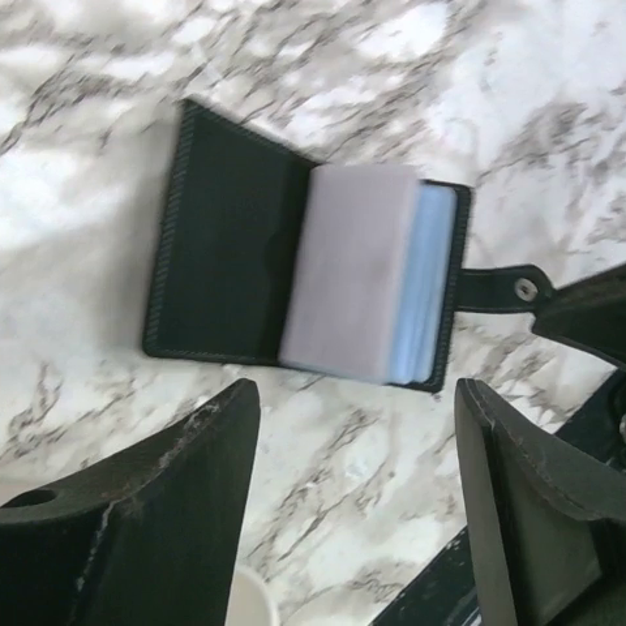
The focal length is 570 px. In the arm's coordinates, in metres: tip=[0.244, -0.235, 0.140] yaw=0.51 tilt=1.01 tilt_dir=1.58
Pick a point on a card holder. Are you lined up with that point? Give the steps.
Card holder: pixel (238, 185)
Going straight down, the gripper lands at: (201, 356)
Offset right in the picture ≈ 0.016 m
Offset up in the picture ≈ 0.074 m
Picture right, in the arm's axes = (cos(yaw), sin(yaw)) = (cos(0.51), sin(0.51)) = (0.873, 0.488)
Picture up, in the arm's axes = (-sin(yaw), cos(yaw)) = (-0.488, 0.873)
Move = offset right × picture right + offset up × picture up = 0.016 × (0.873, 0.488) + 0.074 × (-0.488, 0.873) = (-0.022, 0.072) m
Target = tip + move = (0.244, -0.235) + (-0.022, 0.072) = (0.222, -0.163) m
Length of the move = √((-0.022)² + 0.072²) = 0.075 m
Lined up (within 0.02 m)? 0.075 ≥ 0.02, so no
